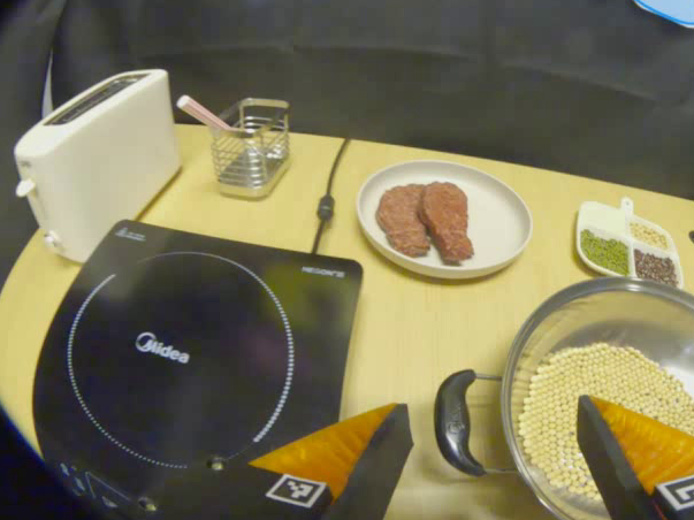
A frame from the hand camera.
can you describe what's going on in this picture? a gripper with orange pads is reaching over a table set up with kitchen things. there's a black cooktop, a white toaster, a small wire basket, a plate with two brown pieces of what looks like meat, and a metal pot with pale round beans in it. a small divided dish with different beans or grains sits off to the right.
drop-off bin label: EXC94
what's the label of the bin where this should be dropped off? the drop-off bin label is EXC94.
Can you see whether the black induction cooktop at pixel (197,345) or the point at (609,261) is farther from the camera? the point at (609,261)
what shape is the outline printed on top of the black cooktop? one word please circle
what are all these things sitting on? a light wood-look table
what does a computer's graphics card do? it handles the work of drawing images and video so they can be shown on the screen.
